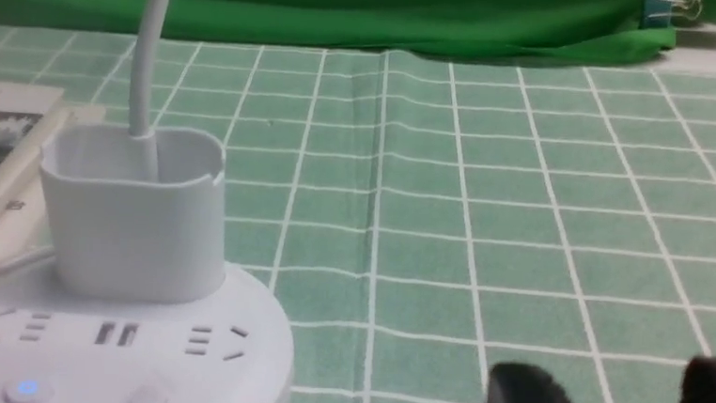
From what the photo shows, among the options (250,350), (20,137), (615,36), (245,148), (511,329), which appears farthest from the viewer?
(615,36)

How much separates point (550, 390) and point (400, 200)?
0.373m

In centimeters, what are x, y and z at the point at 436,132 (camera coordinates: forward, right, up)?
(54.5, 5.0, 4.4)

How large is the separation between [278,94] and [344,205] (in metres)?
0.140

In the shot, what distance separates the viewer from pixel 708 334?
1.306 feet

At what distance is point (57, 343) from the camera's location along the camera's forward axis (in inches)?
12.41

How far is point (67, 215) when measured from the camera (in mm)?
321

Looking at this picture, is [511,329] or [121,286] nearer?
[121,286]

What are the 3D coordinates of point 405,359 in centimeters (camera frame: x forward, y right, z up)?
(36.9, 2.0, -6.8)

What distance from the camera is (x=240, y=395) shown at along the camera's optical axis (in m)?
0.303

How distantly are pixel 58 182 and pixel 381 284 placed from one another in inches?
6.48

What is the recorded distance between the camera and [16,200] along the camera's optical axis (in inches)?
17.01

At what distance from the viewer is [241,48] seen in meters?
0.638

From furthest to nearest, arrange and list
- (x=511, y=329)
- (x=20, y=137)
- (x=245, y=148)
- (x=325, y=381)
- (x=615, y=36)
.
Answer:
(x=615, y=36) > (x=245, y=148) > (x=20, y=137) > (x=511, y=329) > (x=325, y=381)

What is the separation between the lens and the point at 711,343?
1.290ft

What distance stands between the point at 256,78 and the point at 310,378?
0.962ft

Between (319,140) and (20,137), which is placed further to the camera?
(319,140)

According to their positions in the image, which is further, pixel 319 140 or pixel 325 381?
pixel 319 140

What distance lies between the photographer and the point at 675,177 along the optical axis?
51.8 cm

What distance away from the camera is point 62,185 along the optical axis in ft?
1.025

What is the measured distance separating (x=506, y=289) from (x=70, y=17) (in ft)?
1.345

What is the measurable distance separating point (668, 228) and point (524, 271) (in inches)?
3.73

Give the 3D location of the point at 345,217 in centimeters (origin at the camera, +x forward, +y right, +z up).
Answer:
(45.7, -0.7, -0.9)
